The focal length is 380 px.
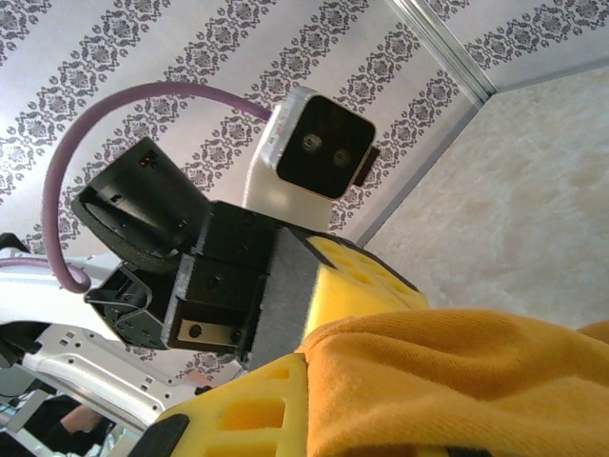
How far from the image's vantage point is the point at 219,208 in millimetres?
157

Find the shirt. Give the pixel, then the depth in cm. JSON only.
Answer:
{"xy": [458, 381], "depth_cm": 7.0}

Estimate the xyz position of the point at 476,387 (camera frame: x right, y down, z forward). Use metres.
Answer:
(0.032, 0.029, 0.069)

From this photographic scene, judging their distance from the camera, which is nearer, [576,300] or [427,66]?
[576,300]

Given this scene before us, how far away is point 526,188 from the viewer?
0.488 meters

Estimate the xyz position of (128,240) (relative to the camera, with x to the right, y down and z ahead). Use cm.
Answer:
(-10.3, 0.5, 21.8)

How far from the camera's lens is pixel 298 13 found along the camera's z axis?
724 mm

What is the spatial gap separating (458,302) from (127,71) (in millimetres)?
679

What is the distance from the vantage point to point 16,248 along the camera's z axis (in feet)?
1.262

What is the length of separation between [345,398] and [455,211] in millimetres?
572

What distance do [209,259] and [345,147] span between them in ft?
0.275

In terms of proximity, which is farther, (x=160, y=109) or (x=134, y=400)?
(x=160, y=109)

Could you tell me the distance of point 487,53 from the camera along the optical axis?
729 mm

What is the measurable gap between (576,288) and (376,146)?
532 mm

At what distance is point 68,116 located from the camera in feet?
2.229

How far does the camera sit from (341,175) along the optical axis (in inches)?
7.41

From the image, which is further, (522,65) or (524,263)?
(522,65)

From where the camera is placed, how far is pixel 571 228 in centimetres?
39.0
